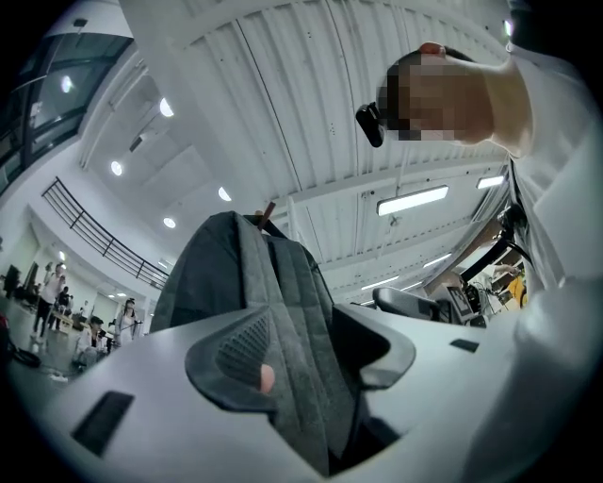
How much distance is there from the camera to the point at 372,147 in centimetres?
132.8

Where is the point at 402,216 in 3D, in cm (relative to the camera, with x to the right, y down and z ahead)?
(183.7, -43.9, 225.8)

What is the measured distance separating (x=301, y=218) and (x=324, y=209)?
1.190 ft

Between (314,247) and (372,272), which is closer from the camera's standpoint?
(314,247)

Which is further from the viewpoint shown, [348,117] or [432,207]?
[432,207]

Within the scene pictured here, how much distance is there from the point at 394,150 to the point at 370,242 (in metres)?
1.881

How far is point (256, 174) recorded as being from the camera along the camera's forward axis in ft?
4.733

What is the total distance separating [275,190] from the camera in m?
1.644

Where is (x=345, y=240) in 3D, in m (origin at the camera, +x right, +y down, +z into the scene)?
(0.825, -0.009, 2.632)

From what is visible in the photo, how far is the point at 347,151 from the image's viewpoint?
1357 millimetres

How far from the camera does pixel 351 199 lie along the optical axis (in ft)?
6.193

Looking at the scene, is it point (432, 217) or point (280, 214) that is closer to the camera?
point (280, 214)

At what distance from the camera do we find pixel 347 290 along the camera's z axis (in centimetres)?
463.9

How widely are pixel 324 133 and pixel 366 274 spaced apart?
3957 millimetres

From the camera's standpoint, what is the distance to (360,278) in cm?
426.6

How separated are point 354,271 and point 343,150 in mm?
3148

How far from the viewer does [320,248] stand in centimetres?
275.5
